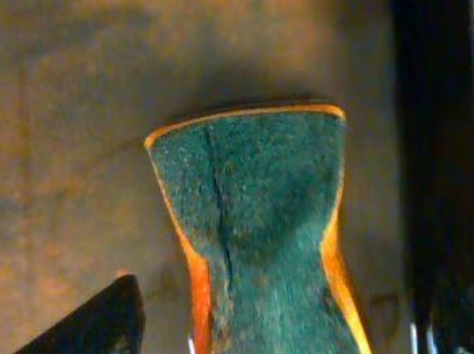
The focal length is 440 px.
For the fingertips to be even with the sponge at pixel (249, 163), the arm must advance 3.0 centimeters.
